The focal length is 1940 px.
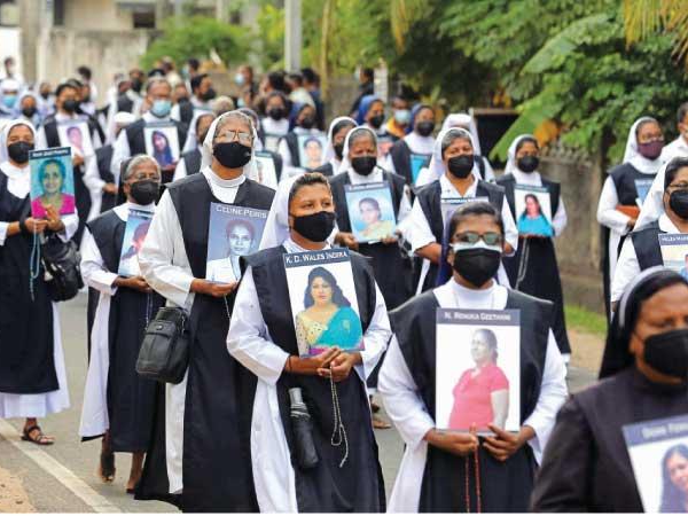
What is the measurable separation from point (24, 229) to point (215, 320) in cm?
357

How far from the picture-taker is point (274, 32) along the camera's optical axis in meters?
34.6

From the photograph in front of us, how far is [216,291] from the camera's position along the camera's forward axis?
28.7 ft

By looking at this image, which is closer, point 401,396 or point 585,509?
point 585,509

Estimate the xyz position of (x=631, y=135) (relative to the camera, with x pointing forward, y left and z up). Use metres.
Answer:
(14.16, -2.09, 0.89)

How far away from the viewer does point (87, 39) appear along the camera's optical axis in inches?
2054

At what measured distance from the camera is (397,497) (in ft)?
22.3

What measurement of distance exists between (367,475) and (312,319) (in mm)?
715

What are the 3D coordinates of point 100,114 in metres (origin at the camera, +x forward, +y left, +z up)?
(28.24, 3.55, 2.10)

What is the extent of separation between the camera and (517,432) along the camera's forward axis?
6495 mm

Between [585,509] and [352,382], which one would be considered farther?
[352,382]

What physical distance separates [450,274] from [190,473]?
8.06 feet

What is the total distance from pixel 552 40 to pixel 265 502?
484 inches

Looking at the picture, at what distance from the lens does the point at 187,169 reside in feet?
45.9

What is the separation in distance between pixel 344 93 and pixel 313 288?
23.2m

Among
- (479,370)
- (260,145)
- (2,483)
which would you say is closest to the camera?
(479,370)

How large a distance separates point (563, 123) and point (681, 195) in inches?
456

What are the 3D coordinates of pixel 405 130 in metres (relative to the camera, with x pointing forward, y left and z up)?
(21.15, -0.67, 1.39)

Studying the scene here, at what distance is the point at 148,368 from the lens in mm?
8717

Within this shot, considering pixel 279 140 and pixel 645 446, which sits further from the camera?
pixel 279 140

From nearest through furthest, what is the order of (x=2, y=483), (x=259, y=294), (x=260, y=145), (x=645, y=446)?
(x=645, y=446)
(x=259, y=294)
(x=2, y=483)
(x=260, y=145)

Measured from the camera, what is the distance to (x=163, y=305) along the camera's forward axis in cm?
1054

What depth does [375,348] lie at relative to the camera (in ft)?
25.8
